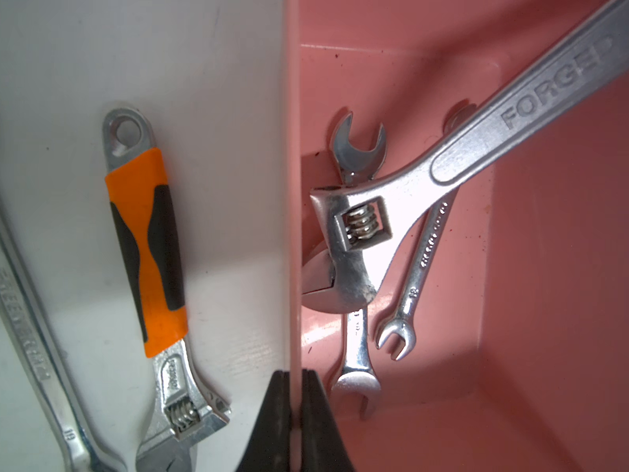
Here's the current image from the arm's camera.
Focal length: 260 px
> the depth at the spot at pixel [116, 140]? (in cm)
12.6 centimeters
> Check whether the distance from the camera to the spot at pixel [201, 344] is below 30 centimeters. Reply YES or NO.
YES
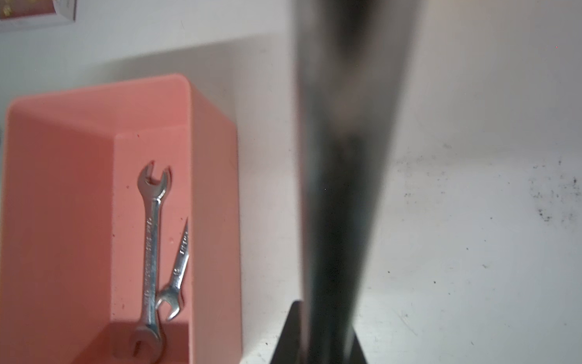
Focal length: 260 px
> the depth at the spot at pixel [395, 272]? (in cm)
22.4 centimeters
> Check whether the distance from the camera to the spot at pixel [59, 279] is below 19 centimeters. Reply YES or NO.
NO
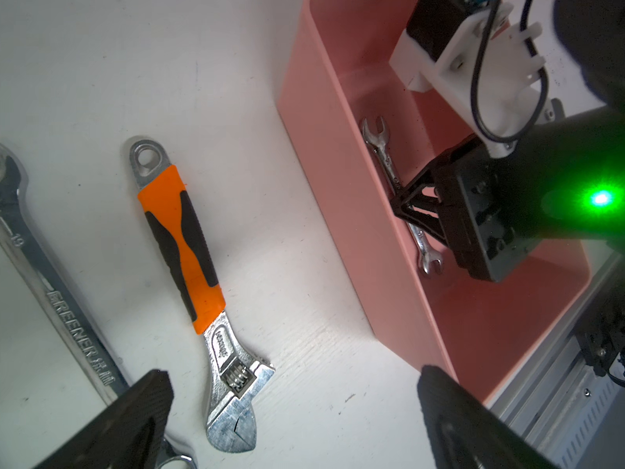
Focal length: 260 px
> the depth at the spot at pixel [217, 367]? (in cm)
16.9 centimeters
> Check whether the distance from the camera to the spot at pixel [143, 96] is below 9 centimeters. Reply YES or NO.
NO
